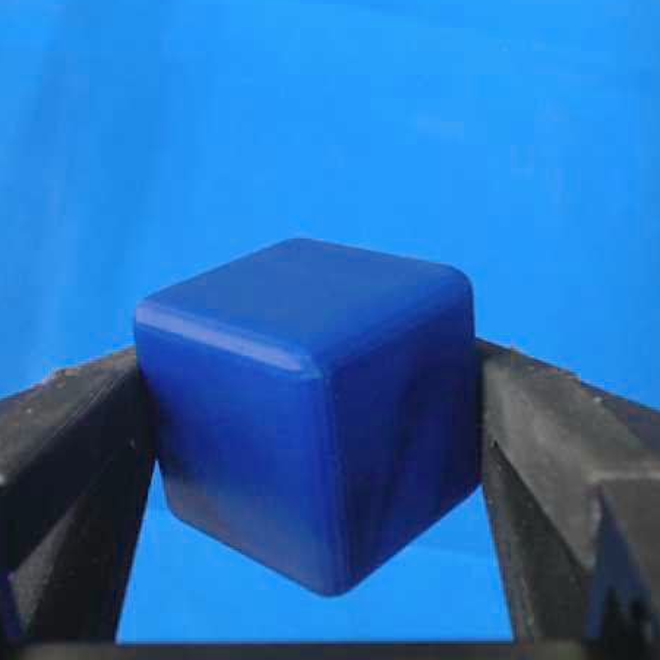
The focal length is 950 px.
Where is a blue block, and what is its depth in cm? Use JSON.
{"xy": [309, 368], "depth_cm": 11.2}
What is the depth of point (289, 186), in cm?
45.7
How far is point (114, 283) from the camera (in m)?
0.43
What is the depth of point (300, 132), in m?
0.47
